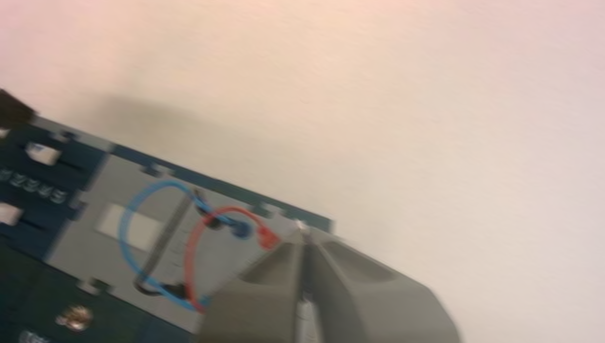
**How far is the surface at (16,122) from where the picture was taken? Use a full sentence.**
The surface at (16,122) has a depth from the camera of 11.2 inches.

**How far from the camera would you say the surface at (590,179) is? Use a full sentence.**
Seen from the camera, the surface at (590,179) lies at a depth of 13.8 inches.

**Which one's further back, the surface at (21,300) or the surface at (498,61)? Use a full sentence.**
Comparing how far the surface at (21,300) and the surface at (498,61) are from the camera, the farther is the surface at (498,61).

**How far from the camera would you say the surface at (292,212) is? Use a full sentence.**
The depth of the surface at (292,212) is 10.6 inches.

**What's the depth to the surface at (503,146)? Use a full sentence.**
The surface at (503,146) lies at roughly 14.5 inches from the camera.

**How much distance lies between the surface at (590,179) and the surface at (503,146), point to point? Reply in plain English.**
Straight-line distance, the surface at (590,179) to the surface at (503,146): 3.1 inches.

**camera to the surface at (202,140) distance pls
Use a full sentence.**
The estimated depth of the surface at (202,140) from the camera is 15.5 inches.

